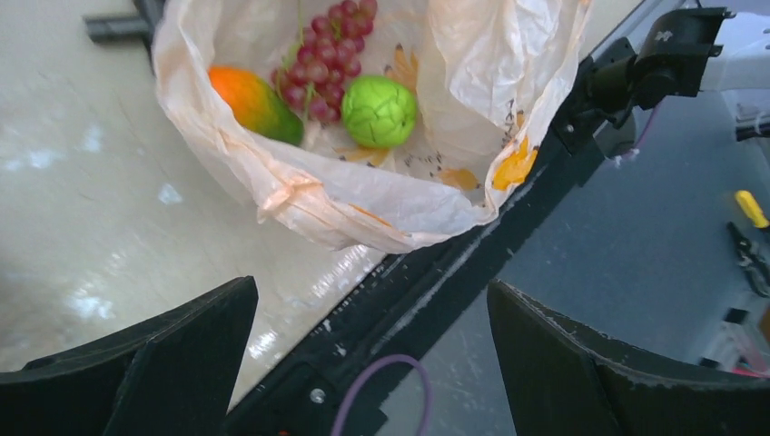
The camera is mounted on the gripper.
How far forward, along the gripper's axis, is the wrinkled green fruit @ (378, 102) from the tips of the jaws, in inches? Answer in a sentence.
Answer:
I'd say 8.9 inches.
How far forward, along the gripper's axis, is the bag @ (482, 54) from the tips of the jaws, in inches? Answer in a sentence.
Answer:
I'd say 8.4 inches.
Which direction, left or right, aligns the end effector with the bag @ (482, 54)? Answer in a sentence.
Answer:
For the bag @ (482, 54), it's right.
